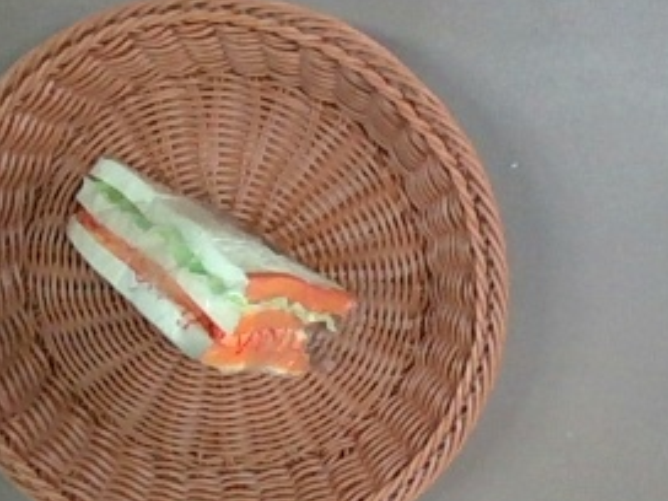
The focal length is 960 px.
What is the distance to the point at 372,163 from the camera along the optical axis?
49.7cm

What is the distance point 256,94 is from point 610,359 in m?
0.242

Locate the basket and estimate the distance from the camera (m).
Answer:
[6,386], 0.503 m

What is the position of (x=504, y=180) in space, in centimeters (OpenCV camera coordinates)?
(9.2, -3.7, 51.1)

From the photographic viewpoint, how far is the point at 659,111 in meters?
0.502

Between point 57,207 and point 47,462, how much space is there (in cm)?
13.5

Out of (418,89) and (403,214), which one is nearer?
(418,89)

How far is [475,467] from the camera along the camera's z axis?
0.539m

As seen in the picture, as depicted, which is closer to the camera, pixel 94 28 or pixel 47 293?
pixel 94 28

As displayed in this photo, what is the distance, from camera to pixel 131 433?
0.532 m

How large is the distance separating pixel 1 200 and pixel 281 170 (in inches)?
5.71

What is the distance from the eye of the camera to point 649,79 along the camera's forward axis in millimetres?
500

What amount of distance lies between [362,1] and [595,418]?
0.263 meters

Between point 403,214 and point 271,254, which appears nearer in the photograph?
point 271,254

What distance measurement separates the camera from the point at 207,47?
472mm

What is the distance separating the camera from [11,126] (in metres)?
0.471

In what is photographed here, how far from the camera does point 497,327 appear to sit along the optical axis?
1.528 feet

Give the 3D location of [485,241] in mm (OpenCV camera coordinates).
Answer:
(73, -4, 461)
